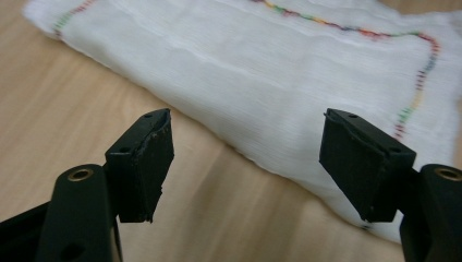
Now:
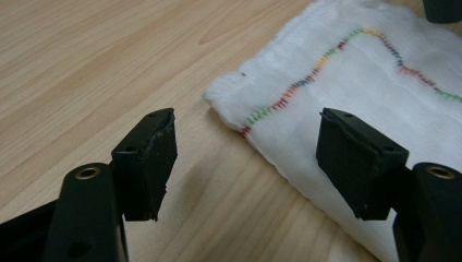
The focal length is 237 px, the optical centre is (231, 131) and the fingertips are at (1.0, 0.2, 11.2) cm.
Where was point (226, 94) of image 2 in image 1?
[39, 11]
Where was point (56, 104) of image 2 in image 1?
out of view
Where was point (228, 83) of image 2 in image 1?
[38, 3]
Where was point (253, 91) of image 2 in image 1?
[57, 5]
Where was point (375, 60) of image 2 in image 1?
out of view
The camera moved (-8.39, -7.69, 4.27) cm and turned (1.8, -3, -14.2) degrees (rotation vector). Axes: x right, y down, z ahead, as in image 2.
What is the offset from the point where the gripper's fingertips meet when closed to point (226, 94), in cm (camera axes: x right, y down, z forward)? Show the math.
Same point in image 1: (39, 11)
Lens distortion: small
Without the rotation = (39, 11) rotated by (-1.8, 3, 14.2) degrees = (94, -15)
Parallax in x = 94 - 226 = -132 px
Pixels from centre = 94 - 231 = -137 px
Depth = (focal length · move right - pixels from centre · move ahead) / parallax = (237 · (-8.39) - (-137) · 4.27) / (-132) = (-1988.43 - (-584.99)) / (-132) = -1403.44 / (-132) = 10.6 cm
Right of the camera = (x - centre x) · depth / focal length = (226 - 231) · 10.6 / 237 = -0.2 cm
Down from the camera = (y - centre y) · depth / focal length = (94 - 131) · 10.6 / 237 = -1.7 cm
Offset = (right, down, depth) - fingertips = (-0.2, -1.7, 10.6) - (1.0, 0.2, 11.2) = (-1.2, -1.9, -0.6) cm
Is that point where the fingertips would close? no
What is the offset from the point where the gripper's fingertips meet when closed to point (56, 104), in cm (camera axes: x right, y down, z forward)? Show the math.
Same point in image 1: out of view, so can't triangulate
Depth ≈ 13.8 cm
Right of the camera = (x - centre x) · depth / focal length = (56 - 231) · 13.8 / 237 = -10.2 cm
Down from the camera = (y - centre y) · depth / focal length = (104 - 131) · 13.8 / 237 = -1.6 cm
Offset = (right, down, depth) - fingertips = (-10.2, -1.6, 13.8) - (1.0, 0.2, 11.2) = (-11.2, -1.8, 2.6) cm
Is that point where the fingertips would close? no
